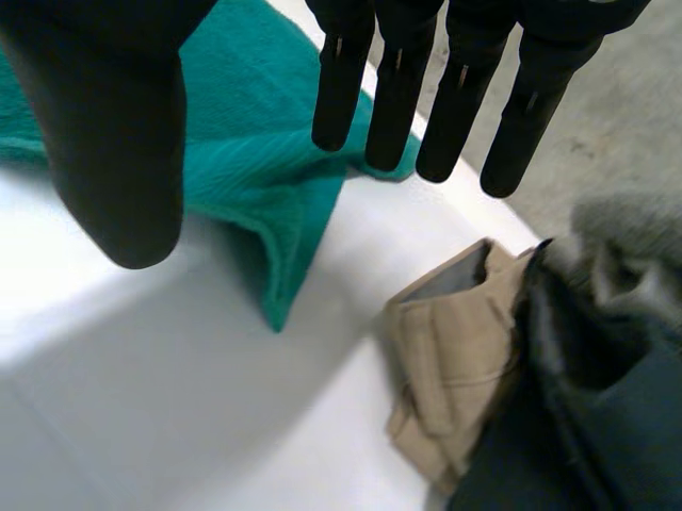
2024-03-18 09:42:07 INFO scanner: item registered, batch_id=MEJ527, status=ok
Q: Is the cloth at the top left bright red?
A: No, it's teal green.
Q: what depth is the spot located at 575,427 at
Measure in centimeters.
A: Maybe 13.9 centimetres.
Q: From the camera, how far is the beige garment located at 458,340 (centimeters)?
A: Estimated at 18.0 centimetres.
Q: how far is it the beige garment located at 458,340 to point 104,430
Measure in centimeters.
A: I'd say 13.5 centimetres.
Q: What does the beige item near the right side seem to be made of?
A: It seems to be made of woven fabric.
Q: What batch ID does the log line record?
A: MEJ527
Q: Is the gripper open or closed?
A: It looks open.
